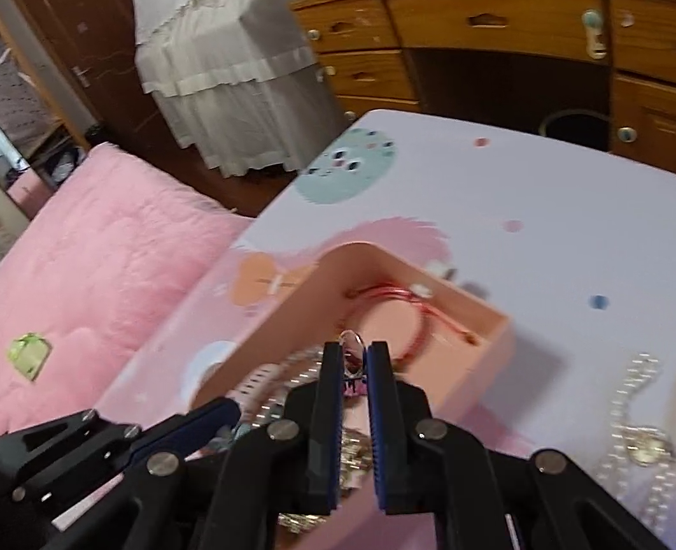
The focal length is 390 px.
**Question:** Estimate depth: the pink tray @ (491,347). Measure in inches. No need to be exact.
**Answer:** 7 inches.

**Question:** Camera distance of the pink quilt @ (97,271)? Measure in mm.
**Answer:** 805 millimetres.

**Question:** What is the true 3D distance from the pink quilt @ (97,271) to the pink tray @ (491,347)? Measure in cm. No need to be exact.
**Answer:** 90 centimetres.

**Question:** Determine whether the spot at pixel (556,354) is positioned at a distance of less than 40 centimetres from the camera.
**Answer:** Yep.

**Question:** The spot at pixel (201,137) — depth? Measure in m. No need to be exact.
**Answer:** 1.85 metres.

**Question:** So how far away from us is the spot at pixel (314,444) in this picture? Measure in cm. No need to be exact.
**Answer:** 8 centimetres.

